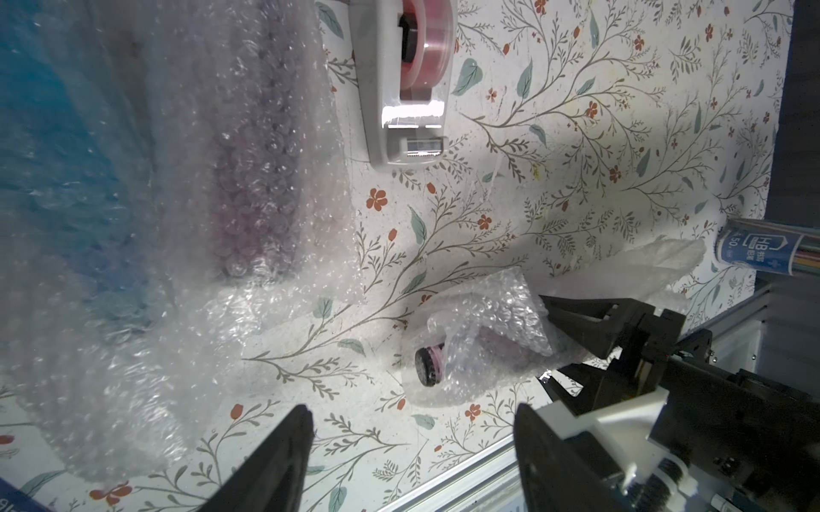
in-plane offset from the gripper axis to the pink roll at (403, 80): Left 4 mm, up 98 mm.
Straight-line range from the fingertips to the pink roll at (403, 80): 172 mm.
